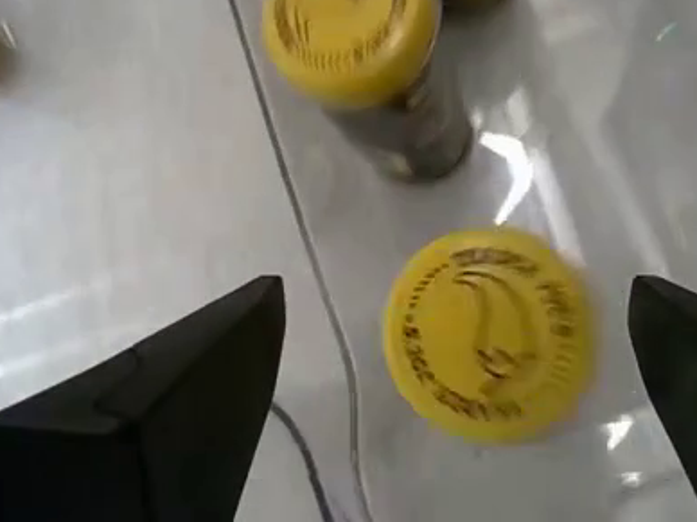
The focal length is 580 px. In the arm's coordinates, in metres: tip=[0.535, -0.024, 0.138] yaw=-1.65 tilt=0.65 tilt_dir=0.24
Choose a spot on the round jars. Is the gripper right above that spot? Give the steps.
Round jars: pixel (487, 332)
Spot straight below the gripper: (480, 315)
Error right in the image ≈ 0.001 m
Error up in the image ≈ -0.004 m
Image right, in the arm's axes = (cos(yaw), sin(yaw)) = (cos(-1.65), sin(-1.65)) = (-0.079, -0.997)
Image up, in the arm's axes = (-sin(yaw), cos(yaw)) = (0.997, -0.079)
Move = error right × image right + error up × image up = 0.001 × (-0.079, -0.997) + (-0.004) × (0.997, -0.079) = (-0.004, -0.001) m
Target = tip + move = (0.535, -0.024) + (-0.004, -0.001) = (0.531, -0.025) m
Distance to move = √((-0.004)² + (-0.001)²) = 0.004 m
Lined up (within 0.02 m)? 0.004 < 0.02, so yes
